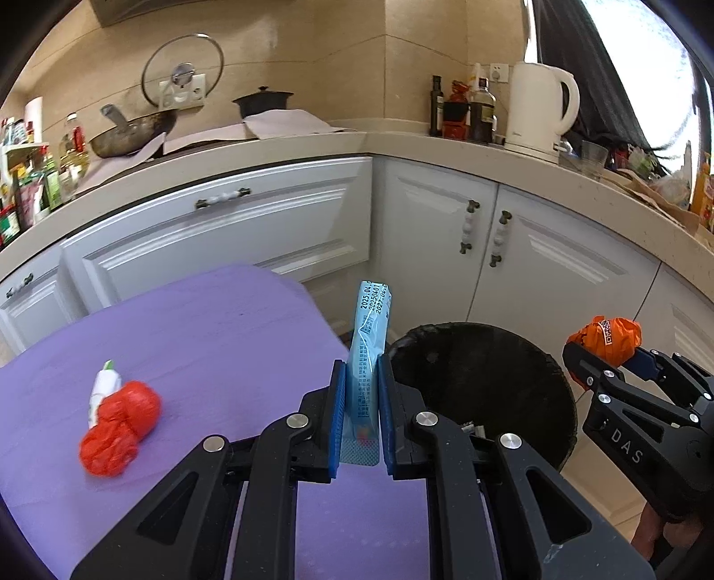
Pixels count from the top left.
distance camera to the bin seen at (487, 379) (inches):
15.1
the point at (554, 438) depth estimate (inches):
10.0
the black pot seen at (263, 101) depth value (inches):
25.1
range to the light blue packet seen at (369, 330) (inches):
4.8
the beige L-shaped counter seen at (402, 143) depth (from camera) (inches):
22.0
